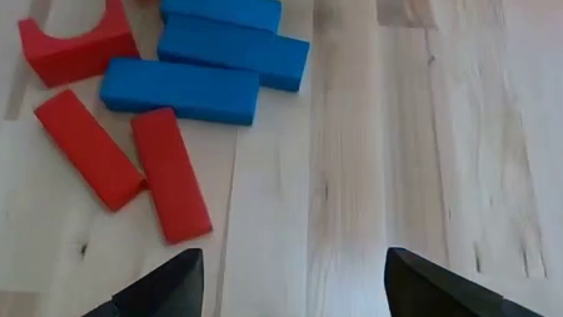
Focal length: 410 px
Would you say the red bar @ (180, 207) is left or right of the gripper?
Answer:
Left.
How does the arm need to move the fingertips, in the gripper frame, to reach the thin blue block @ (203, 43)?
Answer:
44 mm to the left, 57 mm up and 168 mm forward.
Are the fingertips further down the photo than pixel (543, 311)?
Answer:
No.
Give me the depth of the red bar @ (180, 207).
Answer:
Around 213 mm.
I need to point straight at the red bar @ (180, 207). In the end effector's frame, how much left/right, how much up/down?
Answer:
51 mm to the left and 24 mm down.
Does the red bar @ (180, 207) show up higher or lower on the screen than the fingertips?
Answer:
Higher.
